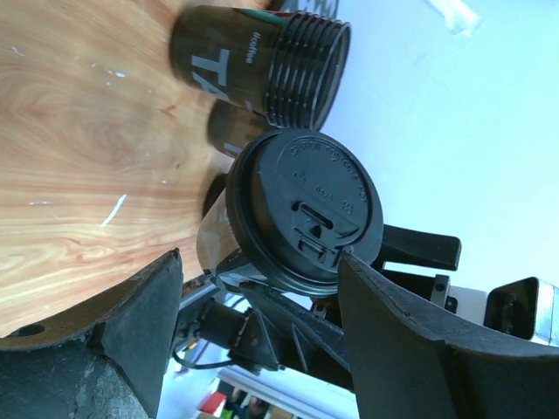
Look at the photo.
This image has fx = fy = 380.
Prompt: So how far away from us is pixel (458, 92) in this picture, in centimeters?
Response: Close to 80.5 cm.

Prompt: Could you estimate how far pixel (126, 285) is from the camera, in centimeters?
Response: It's about 10.1 cm away.

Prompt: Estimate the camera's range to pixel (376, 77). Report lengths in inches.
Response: About 33.0 in.

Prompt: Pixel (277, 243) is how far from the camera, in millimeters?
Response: Pixel (277, 243) sits about 175 mm away.

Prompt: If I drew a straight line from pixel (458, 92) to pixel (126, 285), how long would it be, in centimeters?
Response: Somewhere around 85.9 cm.

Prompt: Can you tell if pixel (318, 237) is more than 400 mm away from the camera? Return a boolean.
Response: False

